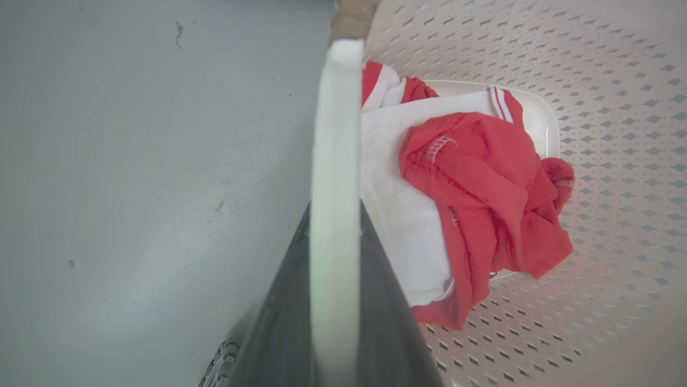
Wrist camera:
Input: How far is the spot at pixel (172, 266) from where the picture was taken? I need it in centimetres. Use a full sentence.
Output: The camera is separated from the spot at pixel (172, 266) by 30.9 cm.
